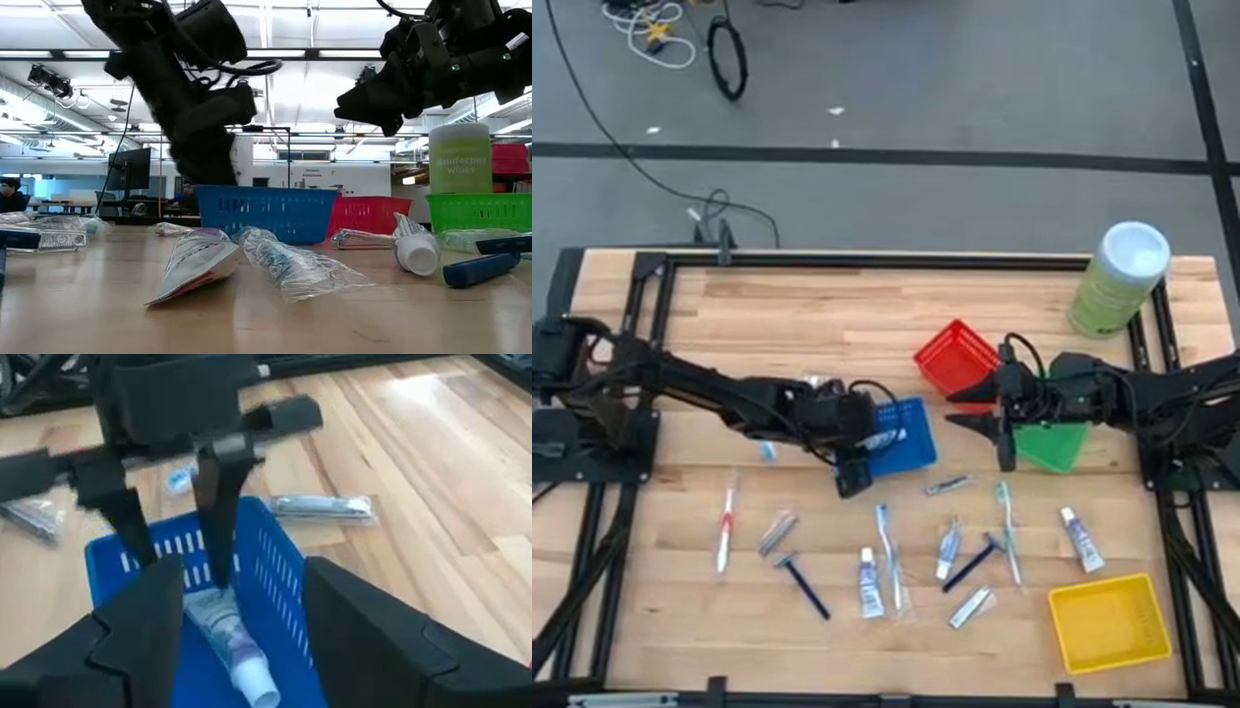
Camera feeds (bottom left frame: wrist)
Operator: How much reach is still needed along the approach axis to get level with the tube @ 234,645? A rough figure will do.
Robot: 12 centimetres
